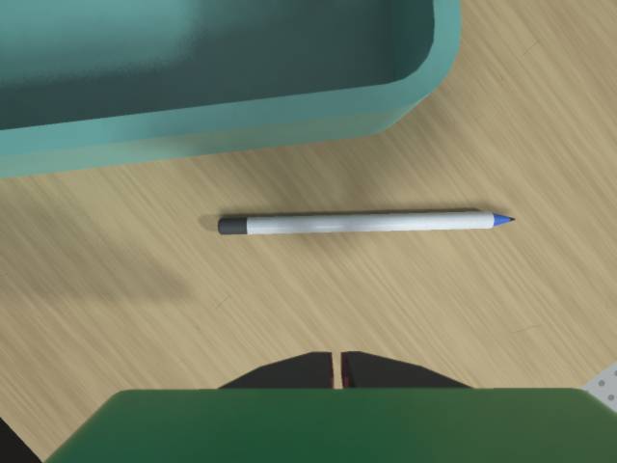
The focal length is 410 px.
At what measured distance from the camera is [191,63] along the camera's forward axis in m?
0.179

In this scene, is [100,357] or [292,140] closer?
[292,140]

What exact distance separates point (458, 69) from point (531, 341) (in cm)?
13.0

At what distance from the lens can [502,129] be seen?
18.2cm

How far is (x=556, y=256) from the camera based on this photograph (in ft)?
0.616

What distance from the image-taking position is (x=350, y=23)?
17.6cm

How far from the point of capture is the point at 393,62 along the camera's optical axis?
0.582 feet

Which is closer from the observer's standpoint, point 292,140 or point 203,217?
point 292,140

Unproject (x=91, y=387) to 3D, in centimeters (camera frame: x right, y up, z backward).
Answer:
(-10.6, -7.6, -19.9)

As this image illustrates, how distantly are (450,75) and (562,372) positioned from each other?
0.148m

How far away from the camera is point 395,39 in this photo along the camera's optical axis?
17.1 centimetres

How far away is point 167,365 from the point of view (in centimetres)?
19.7

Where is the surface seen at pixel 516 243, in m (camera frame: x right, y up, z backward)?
(0.095, -0.006, -0.187)

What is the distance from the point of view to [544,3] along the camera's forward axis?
0.579ft

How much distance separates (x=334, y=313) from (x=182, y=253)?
7.6cm

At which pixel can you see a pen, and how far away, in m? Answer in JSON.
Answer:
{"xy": [361, 223], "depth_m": 0.180}

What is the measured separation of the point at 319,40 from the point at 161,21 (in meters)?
0.069
